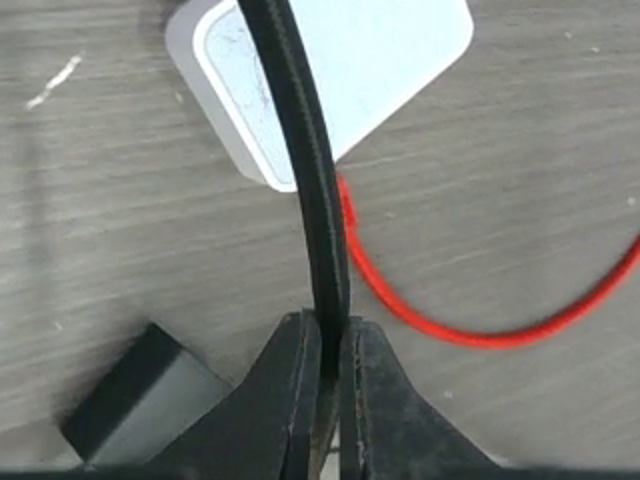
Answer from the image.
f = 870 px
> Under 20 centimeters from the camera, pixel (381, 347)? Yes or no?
yes
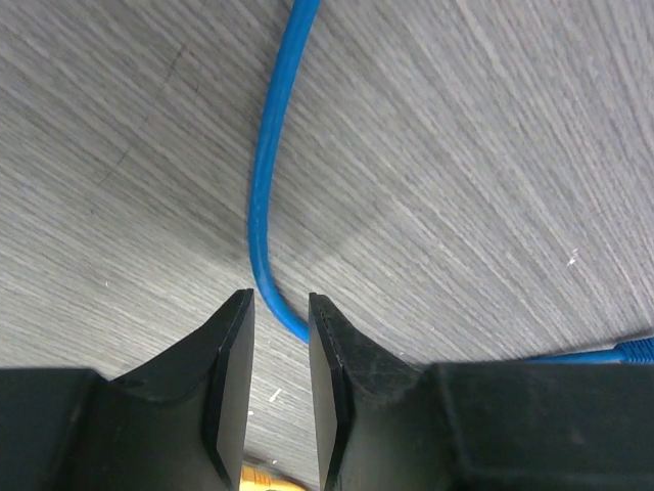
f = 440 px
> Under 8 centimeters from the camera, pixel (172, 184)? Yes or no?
no
